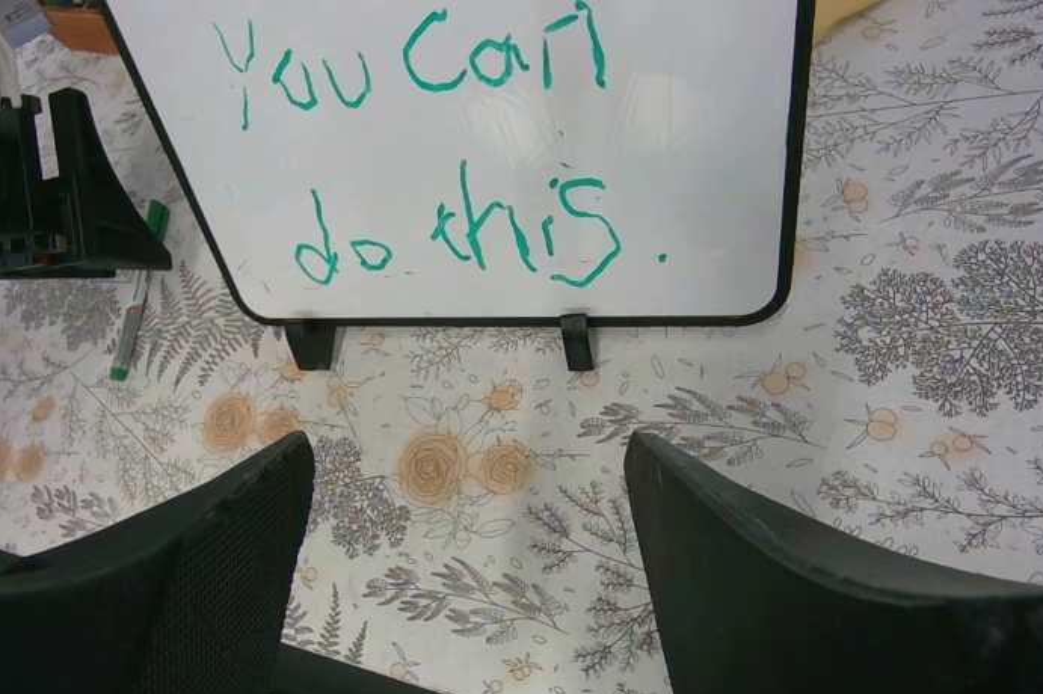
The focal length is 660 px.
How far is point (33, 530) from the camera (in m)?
0.44
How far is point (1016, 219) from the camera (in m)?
0.29
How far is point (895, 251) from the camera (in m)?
0.31
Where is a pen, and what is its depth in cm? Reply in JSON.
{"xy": [119, 376], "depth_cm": 45.7}
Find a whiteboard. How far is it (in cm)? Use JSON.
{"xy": [485, 159], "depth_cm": 28.6}
